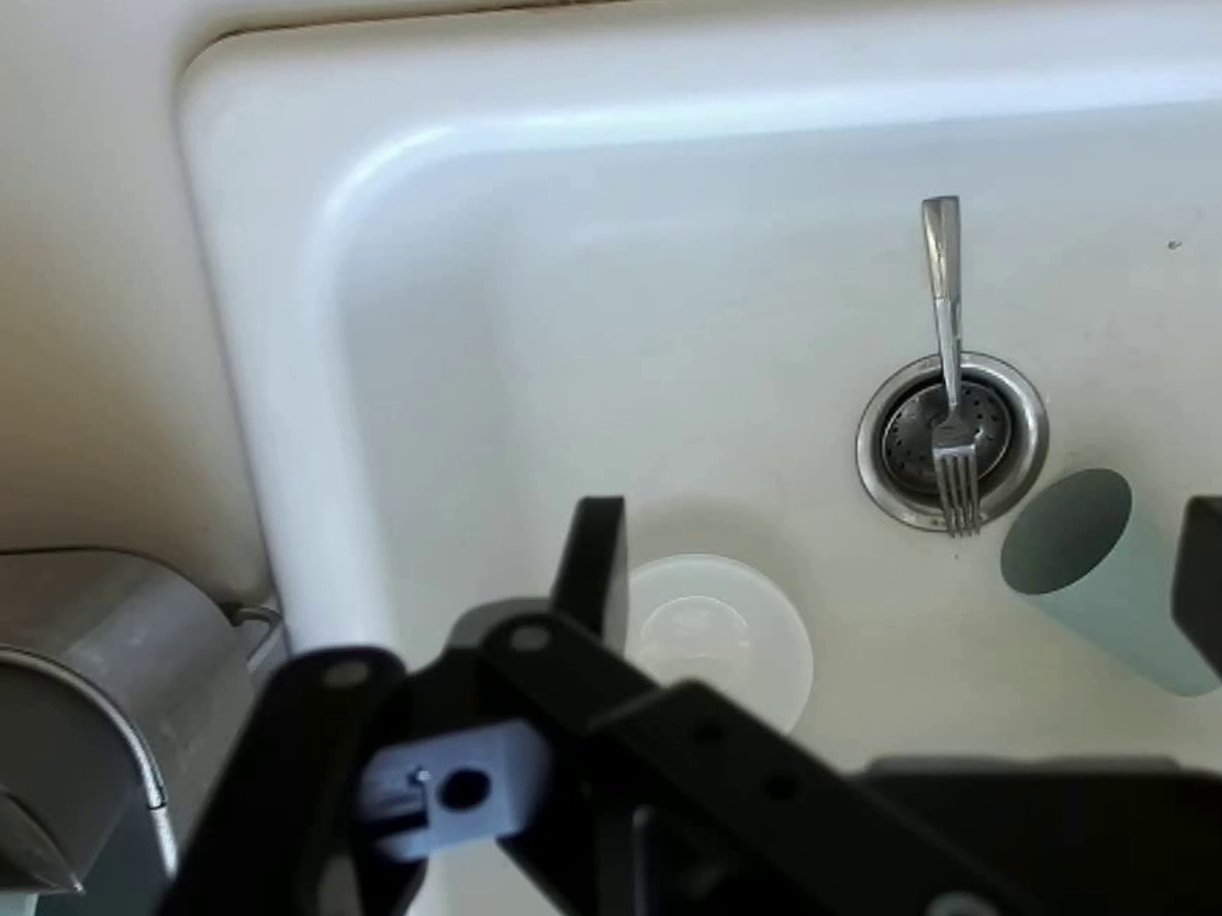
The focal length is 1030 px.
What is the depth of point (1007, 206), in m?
0.545
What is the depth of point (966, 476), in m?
0.597
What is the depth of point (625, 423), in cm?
58.0
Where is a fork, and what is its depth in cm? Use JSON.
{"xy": [957, 431], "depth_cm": 58.9}
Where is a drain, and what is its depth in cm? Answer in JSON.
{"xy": [1000, 396], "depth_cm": 58.2}
